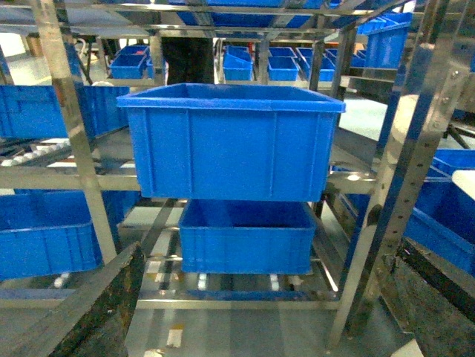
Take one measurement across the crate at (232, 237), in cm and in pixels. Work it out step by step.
True span ≈ 40.2 cm
Endpoints: (180, 236), (311, 239)
Span in the image = √((311 - 180)² + (239 - 236)²) = 131 px
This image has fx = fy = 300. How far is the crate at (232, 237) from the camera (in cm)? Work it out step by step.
Distance = focal length × true span / span in the image = 300 × 40.2 / 131 = 92.1 cm
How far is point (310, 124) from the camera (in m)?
0.465
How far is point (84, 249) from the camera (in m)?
0.928
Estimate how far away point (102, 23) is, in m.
0.931
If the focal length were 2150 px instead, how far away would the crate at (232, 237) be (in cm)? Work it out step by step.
Distance = focal length × true span / span in the image = 2150 × 40.2 / 131 = 659.8 cm
